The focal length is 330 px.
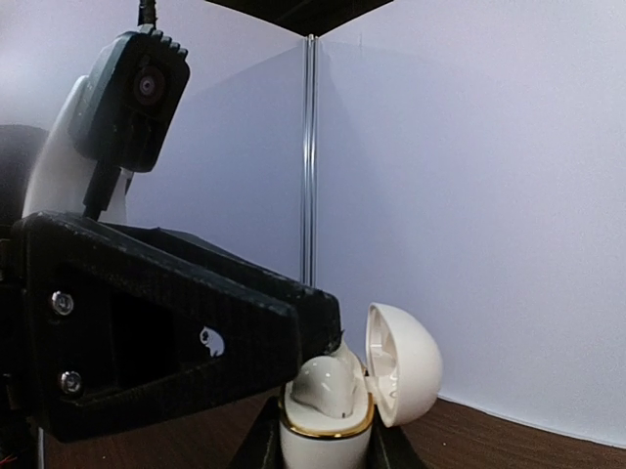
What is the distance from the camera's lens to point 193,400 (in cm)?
6.3

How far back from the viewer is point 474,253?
58.6 centimetres

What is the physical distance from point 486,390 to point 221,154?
2.567 feet

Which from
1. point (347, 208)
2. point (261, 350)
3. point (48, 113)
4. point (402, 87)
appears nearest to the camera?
point (261, 350)

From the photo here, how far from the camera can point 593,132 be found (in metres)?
0.406

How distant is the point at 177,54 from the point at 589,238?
59.8 cm

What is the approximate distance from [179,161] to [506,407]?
0.860 m

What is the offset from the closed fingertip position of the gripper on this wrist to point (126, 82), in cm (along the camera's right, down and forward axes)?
(-7.0, -10.8, 0.5)

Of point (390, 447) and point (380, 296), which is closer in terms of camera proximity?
point (390, 447)

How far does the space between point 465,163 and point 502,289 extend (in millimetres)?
252

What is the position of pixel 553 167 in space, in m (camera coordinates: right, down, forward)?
(0.407, -0.112, 0.467)

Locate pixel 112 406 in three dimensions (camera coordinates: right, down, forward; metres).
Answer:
(-0.050, 0.042, 0.062)

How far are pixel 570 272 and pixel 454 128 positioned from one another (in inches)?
13.99

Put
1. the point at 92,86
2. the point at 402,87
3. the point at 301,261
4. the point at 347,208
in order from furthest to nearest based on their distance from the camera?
the point at 301,261 > the point at 347,208 > the point at 402,87 > the point at 92,86

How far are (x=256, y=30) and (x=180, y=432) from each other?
3.136 ft

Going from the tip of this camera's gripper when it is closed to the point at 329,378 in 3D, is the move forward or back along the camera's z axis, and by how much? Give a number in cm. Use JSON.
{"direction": "back", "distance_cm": 2.0}

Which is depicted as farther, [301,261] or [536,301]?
[301,261]

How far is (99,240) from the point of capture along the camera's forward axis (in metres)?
0.066

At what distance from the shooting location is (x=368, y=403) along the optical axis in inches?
2.70

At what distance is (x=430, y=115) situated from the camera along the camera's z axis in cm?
64.9

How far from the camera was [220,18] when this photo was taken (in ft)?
2.342

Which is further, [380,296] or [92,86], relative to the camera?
[380,296]

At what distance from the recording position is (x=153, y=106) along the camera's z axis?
11.1 cm

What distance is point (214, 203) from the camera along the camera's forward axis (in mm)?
758

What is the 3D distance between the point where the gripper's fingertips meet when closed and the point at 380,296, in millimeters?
690

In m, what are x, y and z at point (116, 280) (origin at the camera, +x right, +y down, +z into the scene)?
(-0.045, 0.011, 0.065)

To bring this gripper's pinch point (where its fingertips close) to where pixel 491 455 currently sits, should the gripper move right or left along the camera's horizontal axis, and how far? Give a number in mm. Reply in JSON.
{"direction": "right", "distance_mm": 275}
